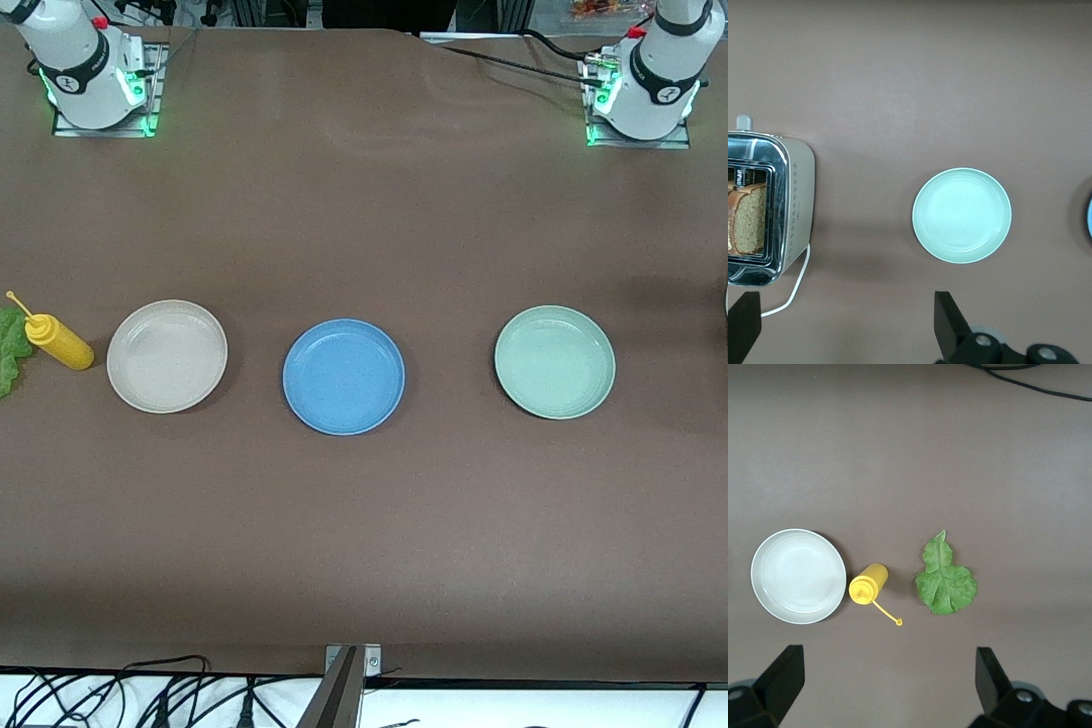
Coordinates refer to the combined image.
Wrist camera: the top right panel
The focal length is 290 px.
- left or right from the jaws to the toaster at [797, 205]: Left.
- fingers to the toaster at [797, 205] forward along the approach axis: 35.0 cm.
